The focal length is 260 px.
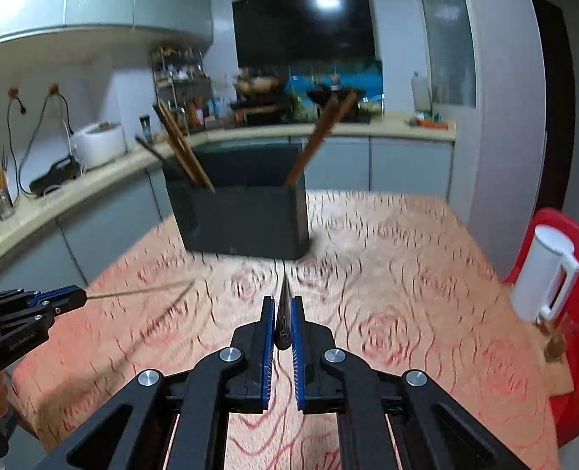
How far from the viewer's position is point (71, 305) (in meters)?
0.16

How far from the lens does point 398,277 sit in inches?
12.85

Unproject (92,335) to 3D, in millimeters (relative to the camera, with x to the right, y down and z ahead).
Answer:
(-266, 134, 260)

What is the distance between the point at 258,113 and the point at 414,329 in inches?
51.84

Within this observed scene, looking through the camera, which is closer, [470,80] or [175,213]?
[175,213]

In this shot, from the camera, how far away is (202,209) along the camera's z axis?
377 mm

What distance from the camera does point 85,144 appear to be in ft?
2.82

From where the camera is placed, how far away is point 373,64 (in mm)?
1283

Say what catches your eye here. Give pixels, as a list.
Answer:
- dark chopstick (283, 315)
- white jug (547, 273)

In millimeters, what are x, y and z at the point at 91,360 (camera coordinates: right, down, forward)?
(-242, 153, 223)

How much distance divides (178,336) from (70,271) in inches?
24.40

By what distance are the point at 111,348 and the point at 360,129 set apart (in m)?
1.11

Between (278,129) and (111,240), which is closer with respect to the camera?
(111,240)

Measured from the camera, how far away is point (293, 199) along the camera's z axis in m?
0.34

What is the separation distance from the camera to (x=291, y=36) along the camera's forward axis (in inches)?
48.00

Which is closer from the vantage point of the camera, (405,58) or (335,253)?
(335,253)

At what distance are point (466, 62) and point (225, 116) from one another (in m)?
1.34

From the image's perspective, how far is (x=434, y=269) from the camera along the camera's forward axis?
0.33 metres
